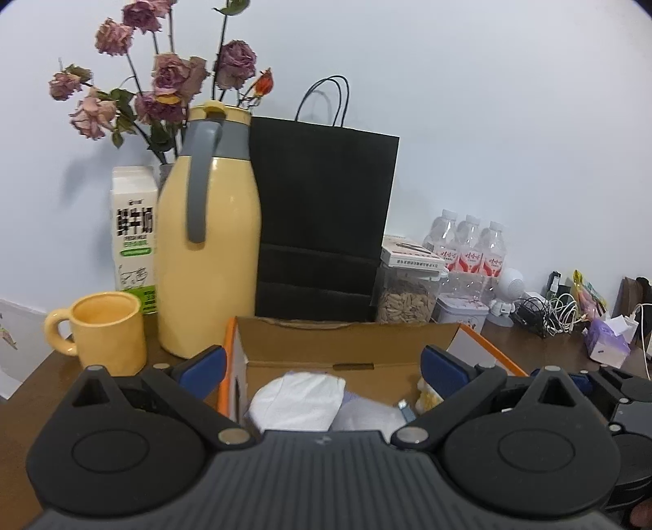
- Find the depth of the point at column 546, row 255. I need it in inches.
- 26 in
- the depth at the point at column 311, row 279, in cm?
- 49 cm
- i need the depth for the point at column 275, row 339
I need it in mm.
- 362 mm
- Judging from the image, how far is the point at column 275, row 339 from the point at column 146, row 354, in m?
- 0.17 m
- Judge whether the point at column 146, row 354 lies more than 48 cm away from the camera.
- no
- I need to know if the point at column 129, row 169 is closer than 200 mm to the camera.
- no
